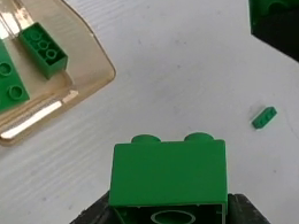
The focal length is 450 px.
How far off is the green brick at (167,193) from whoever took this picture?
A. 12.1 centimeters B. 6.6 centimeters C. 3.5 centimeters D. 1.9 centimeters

A

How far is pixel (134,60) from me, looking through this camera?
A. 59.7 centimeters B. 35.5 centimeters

B

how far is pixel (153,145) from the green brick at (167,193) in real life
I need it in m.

0.016 meters.

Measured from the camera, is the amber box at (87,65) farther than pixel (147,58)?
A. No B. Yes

A

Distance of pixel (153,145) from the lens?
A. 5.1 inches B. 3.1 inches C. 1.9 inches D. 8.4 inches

A

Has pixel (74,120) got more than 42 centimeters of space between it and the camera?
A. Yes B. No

B

